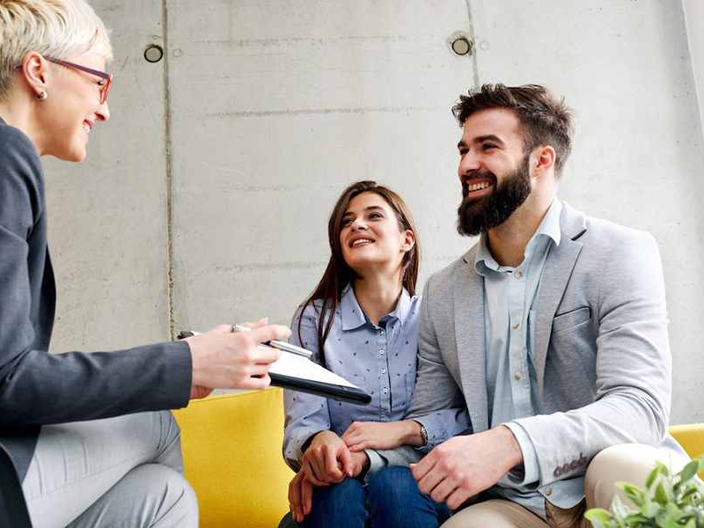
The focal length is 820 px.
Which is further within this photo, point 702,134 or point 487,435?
point 702,134

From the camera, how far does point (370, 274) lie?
8.14 feet

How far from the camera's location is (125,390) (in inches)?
47.3

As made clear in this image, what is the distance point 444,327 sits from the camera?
2024 mm

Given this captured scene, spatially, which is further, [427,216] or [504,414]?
[427,216]

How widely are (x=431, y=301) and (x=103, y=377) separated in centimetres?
107

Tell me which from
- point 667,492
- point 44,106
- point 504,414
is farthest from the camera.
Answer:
point 504,414

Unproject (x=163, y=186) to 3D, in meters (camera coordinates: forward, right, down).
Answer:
(3.55, -0.82, -0.34)

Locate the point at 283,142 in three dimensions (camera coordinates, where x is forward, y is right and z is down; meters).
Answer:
(3.62, -0.30, -0.54)

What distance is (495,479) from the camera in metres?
1.49

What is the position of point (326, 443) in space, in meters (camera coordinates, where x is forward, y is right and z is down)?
(1.87, -0.06, 0.41)

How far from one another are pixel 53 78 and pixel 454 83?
2.49 metres

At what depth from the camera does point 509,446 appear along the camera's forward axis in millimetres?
1511

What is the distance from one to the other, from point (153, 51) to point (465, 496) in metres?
2.82

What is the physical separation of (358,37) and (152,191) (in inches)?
45.9

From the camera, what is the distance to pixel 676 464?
1.51 metres

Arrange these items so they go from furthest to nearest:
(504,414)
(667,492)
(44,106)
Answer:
(504,414) > (44,106) > (667,492)

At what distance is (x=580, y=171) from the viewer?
3.69 metres

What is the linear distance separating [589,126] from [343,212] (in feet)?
5.46

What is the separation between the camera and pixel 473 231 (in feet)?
6.79

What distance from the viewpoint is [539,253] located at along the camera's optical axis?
76.5 inches

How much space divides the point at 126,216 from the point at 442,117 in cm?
145
